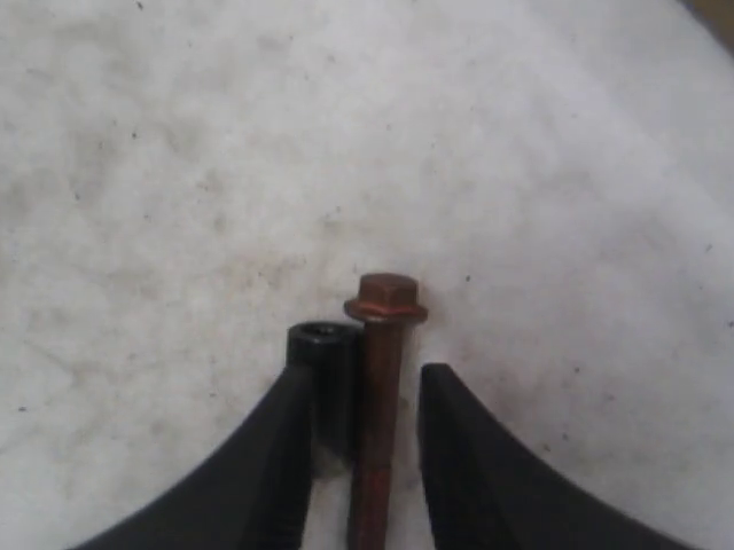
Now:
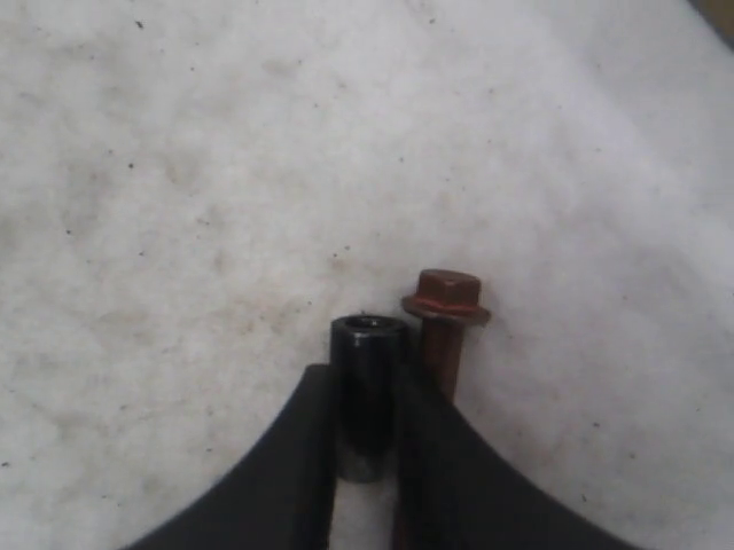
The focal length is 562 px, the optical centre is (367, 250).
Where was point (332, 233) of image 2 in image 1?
[323, 195]
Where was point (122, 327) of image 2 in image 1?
[129, 284]
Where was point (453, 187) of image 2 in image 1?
[437, 151]
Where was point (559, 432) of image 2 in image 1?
[537, 380]
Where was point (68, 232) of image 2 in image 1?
[77, 196]
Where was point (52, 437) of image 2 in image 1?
[66, 387]
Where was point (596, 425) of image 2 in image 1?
[572, 373]
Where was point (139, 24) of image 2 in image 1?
[139, 5]
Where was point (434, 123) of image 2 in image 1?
[418, 90]
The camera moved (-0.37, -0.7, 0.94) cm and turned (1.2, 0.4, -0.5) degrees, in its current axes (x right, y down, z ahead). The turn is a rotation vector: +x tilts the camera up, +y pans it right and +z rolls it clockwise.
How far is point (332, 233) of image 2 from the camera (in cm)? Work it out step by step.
Same point in image 1: (323, 195)
Lens distortion: small
With the camera's turn undone = (323, 195) rotated by (-1.2, -0.4, 0.5) degrees = (320, 206)
Parallax in y = 206 - 233 = -27 px
Pixels from centre = 206 - 250 = -44 px
Depth = (focal length * move down - pixels from centre * move ahead) / parallax = (562 * (-0.7) - (-44) * 0.94) / (-27) = (-393.4 - (-41.36)) / (-27) = -352.04 / (-27) = 13.0 cm
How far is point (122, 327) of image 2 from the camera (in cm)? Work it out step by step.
Same point in image 1: (129, 284)
Lens distortion: small
With the camera's turn undone = (129, 284) rotated by (-1.2, -0.4, 0.5) degrees = (124, 294)
Parallax in y = 294 - 327 = -33 px
Pixels from centre = 294 - 250 = 44 px
Depth = (focal length * move down - pixels from centre * move ahead) / parallax = (562 * (-0.7) - 44 * 0.94) / (-33) = (-393.4 - 41.36) / (-33) = -434.76 / (-33) = 13.2 cm
